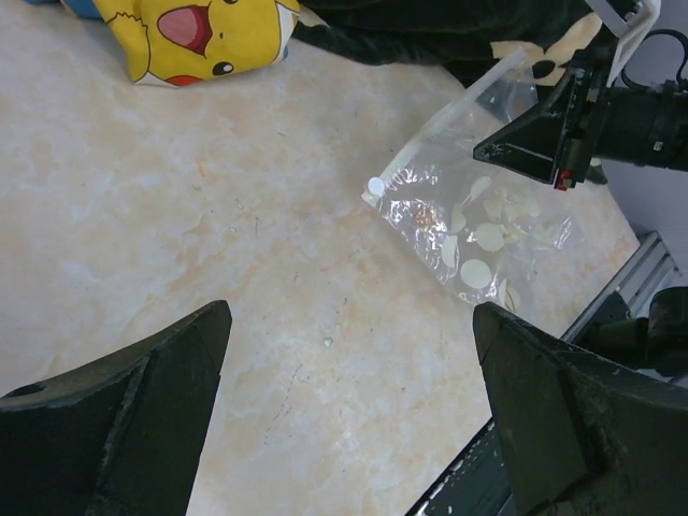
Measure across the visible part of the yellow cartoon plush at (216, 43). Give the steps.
Actual size ≈ 13.3 cm
Endpoints: (120, 43), (285, 43)
Size in pixels = 285 − 120 = 165 px
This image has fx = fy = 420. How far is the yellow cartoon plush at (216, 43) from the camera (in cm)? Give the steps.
Depth = focal length × actual size ÷ size in pixels = 420 × 13.3 ÷ 165 = 33.9 cm
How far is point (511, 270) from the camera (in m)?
0.513
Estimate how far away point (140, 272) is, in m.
0.317
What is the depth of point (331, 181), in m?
0.427
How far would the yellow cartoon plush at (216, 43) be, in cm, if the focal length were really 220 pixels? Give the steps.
Depth = focal length × actual size ÷ size in pixels = 220 × 13.3 ÷ 165 = 17.7 cm
